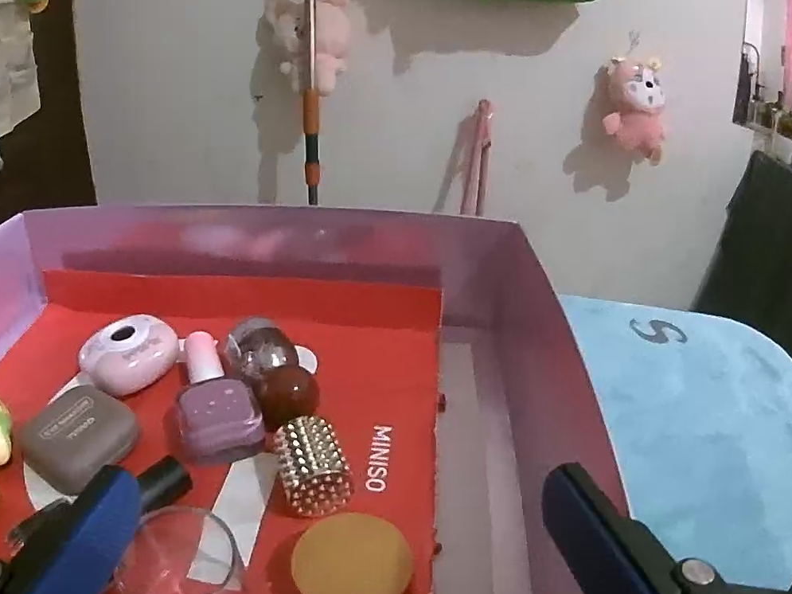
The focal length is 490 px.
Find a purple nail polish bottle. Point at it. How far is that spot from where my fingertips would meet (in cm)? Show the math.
Where the fingertips would meet: pixel (343, 463), depth ~ 12.9 cm
Purple nail polish bottle: pixel (220, 421), depth ~ 19.2 cm
Forward = object depth - fingertip depth = 19.2 - 12.9 = 6.3 cm
Right of the fingertips ~ -4.9 cm
Down from the fingertips ~ 0.1 cm
Straight-line distance = sqrt(forward**2 + right**2 + down**2) = sqrt(6.3**2 + (-4.9)**2 + 0.1**2) = 8.0 cm
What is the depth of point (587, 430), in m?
0.13
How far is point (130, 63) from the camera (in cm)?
105.5
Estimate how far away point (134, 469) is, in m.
0.19
